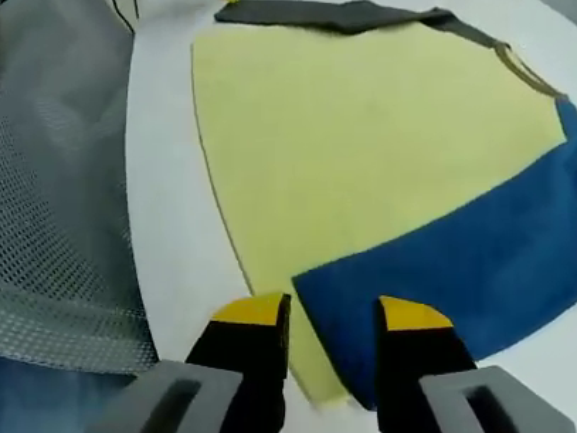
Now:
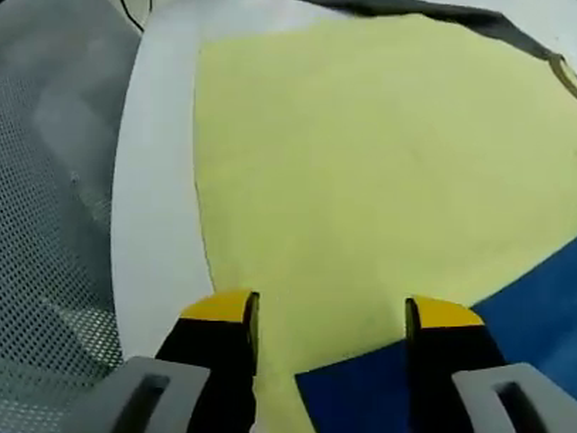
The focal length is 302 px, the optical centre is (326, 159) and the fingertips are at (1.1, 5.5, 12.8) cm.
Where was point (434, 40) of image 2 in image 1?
[392, 36]
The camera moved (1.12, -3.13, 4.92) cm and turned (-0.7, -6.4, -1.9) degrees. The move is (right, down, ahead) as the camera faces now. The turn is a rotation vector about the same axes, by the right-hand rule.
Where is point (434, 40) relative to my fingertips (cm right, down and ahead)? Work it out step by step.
Match in image 1: (392, 36)
Lens distortion: too large to triangulate
Depth by eye ≈ 29.3 cm
Right of the camera ≈ 11.7 cm
Down from the camera ≈ -12.8 cm
Offset = (right, down, depth) - fingertips = (11.7, -12.8, 29.3) - (1.1, 5.5, 12.8) = (10.6, -18.3, 16.5) cm
Would closing now pinch that exact spot? no
